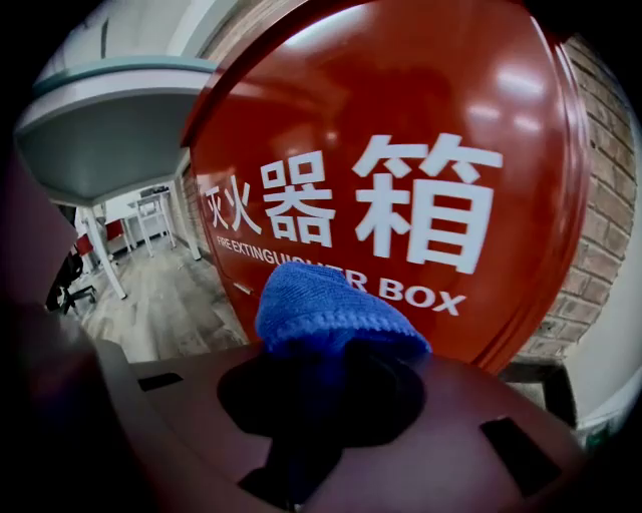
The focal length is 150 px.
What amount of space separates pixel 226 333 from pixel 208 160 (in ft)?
1.818

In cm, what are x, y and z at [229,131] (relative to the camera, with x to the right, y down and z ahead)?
(-6.7, -8.9, 7.8)

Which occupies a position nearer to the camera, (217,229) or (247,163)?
(247,163)

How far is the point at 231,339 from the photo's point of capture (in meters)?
0.435

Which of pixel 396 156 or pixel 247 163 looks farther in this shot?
pixel 247 163

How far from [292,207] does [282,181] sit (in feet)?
0.047

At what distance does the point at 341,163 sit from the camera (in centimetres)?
5.1

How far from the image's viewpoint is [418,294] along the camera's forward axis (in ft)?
0.184

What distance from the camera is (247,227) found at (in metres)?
0.108

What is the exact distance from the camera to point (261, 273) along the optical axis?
0.124m

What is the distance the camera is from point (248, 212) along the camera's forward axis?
0.325 ft

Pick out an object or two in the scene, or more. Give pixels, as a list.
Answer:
- cloth (330, 307)

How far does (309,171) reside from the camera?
0.198 feet

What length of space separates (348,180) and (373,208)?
0.046 feet

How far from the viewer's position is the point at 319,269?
0.081 metres

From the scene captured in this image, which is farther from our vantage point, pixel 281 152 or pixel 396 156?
pixel 281 152

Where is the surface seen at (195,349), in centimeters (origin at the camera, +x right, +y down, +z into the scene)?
(-44.1, 31.3, 38.2)

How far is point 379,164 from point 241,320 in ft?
0.978
